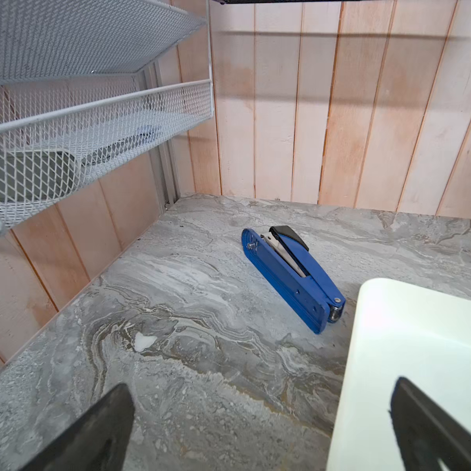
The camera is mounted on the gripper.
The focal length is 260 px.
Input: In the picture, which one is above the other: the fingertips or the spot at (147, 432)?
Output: In the picture, the fingertips are above the spot at (147, 432).
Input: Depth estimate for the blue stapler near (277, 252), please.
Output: Measured from the camera, the blue stapler near (277, 252) is 0.304 metres away.
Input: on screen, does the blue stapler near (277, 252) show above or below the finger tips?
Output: In the photo, the blue stapler near (277, 252) is above the finger tips.
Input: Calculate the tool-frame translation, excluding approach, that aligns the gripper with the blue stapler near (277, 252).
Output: Aligning the claw with the blue stapler near (277, 252) in gripper coordinates takes 0.018 metres to the right and 0.061 metres down.
